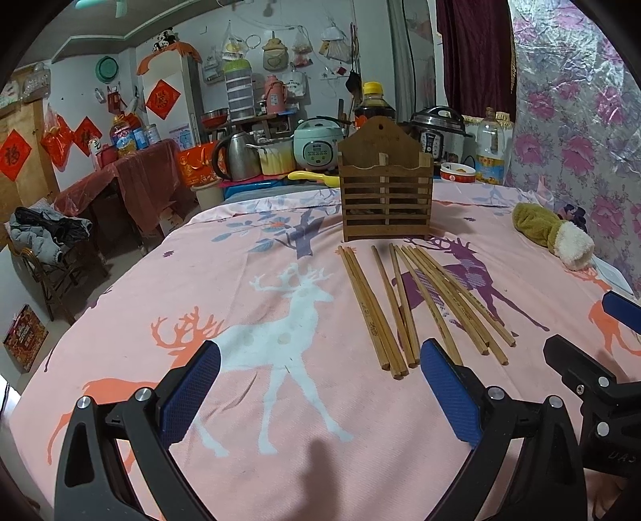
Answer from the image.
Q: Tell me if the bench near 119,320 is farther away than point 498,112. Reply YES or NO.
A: NO.
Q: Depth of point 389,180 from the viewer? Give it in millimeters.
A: 337 mm.
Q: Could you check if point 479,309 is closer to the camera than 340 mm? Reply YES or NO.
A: YES.
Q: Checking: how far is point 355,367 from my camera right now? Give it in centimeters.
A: 18.6 cm.
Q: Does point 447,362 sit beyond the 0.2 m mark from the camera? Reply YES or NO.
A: NO.
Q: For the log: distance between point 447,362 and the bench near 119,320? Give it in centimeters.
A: 35.9 cm.
